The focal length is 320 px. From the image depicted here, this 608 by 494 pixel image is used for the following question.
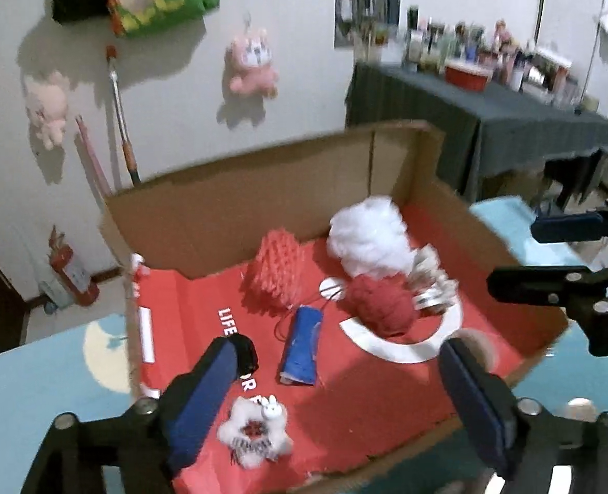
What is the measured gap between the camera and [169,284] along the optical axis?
1.024 ft

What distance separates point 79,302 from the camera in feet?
3.961

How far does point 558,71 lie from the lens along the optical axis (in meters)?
0.875

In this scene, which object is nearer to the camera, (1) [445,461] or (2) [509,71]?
(1) [445,461]

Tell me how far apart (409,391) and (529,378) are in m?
0.131

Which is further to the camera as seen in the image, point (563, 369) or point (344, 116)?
point (344, 116)

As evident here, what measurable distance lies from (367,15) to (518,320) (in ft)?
3.995

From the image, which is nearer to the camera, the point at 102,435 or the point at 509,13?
the point at 102,435

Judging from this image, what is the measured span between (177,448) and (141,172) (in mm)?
1243

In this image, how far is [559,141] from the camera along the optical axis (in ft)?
2.669

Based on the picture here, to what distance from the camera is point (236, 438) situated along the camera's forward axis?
210mm

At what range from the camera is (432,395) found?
9.35 inches

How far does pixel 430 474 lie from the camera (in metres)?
0.191

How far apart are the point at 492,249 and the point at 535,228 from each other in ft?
0.344

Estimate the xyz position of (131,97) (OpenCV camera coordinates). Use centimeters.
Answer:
(-61.3, -52.0, 90.3)

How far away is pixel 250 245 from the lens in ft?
1.161

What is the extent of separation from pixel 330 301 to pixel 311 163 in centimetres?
14.2

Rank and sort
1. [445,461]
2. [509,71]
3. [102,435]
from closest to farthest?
[102,435]
[445,461]
[509,71]

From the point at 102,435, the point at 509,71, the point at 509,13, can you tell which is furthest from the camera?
the point at 509,13

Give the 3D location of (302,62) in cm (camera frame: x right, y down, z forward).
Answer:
(-1.9, -69.4, 105.5)

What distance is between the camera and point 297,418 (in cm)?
23.5

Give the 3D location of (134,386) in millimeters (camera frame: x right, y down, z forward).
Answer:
(-128, 100, 195)

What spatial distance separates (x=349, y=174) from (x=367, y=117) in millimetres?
925
